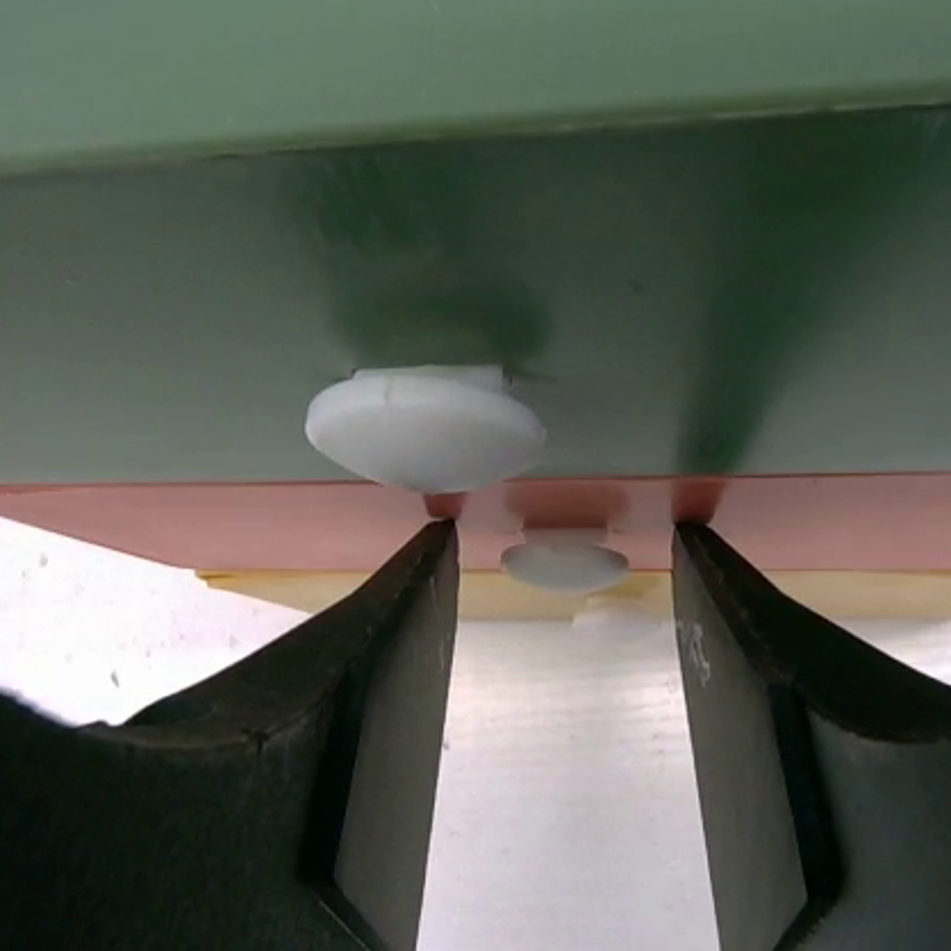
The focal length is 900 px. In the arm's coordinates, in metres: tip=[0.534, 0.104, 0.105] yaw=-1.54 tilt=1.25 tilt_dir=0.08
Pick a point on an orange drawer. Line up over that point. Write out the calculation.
Orange drawer: pixel (176, 519)
Going straight down, the gripper lands at: (560, 551)
Offset right in the image ~ -0.060 m
Offset up in the image ~ 0.004 m
Image right, in the arm's axes = (cos(yaw), sin(yaw)) = (cos(-1.54), sin(-1.54)) = (0.031, -1.000)
Image up, in the arm's axes = (-sin(yaw), cos(yaw)) = (1.000, 0.031)
Move = offset right * image right + offset up * image up = -0.060 * (0.031, -1.000) + 0.004 * (1.000, 0.031) = (0.002, 0.060) m
New position = tip + move = (0.534, 0.104) + (0.002, 0.060) = (0.536, 0.164) m
Length of the move = sqrt(0.002**2 + 0.060**2) = 0.060 m
Already lined up (within 0.02 m)? 0.060 >= 0.02, so no
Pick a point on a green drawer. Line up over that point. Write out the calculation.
Green drawer: pixel (563, 292)
Going straight down, the gripper lands at: (560, 551)
Offset right in the image ~ 0.015 m
Offset up in the image ~ 0.001 m
Image right, in the arm's axes = (cos(yaw), sin(yaw)) = (cos(-1.54), sin(-1.54)) = (0.031, -1.000)
Image up, in the arm's axes = (-sin(yaw), cos(yaw)) = (1.000, 0.031)
Move = offset right * image right + offset up * image up = 0.015 * (0.031, -1.000) + 0.001 * (1.000, 0.031) = (0.001, -0.015) m
New position = tip + move = (0.534, 0.104) + (0.001, -0.015) = (0.535, 0.089) m
Length of the move = sqrt(0.001**2 + (-0.015)**2) = 0.015 m
Already lined up (within 0.02 m)? 0.015 < 0.02, so yes
